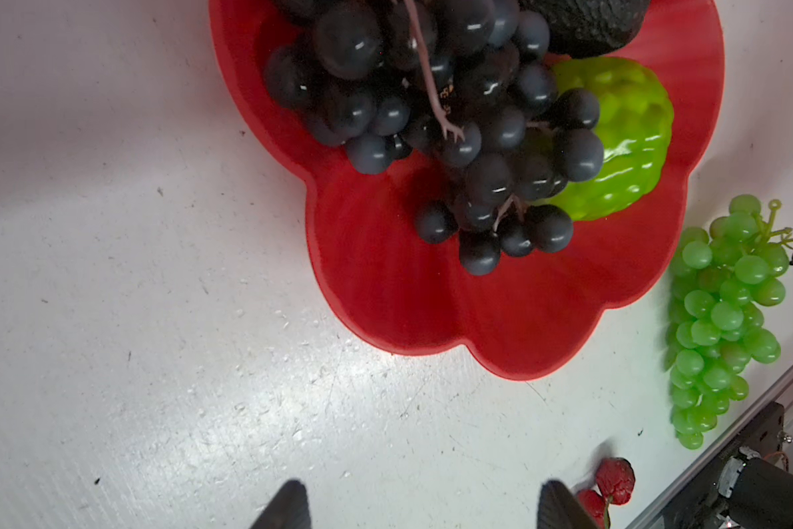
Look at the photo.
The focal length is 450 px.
Q: Ignoring horizontal offset, is the fruit bowl at column 523, row 316 down or up from the bumpy lime-green fruit at column 634, row 130 in the frame? Return JSON.
A: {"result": "down"}
Q: For avoiding the fruit bowl at column 523, row 316, which lateral direction is correct for the gripper? Return JSON.
A: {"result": "left"}
Q: Does the bumpy lime-green fruit at column 634, row 130 have to shift right or left so it's in the horizontal middle of the photo? Return JSON.
A: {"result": "left"}
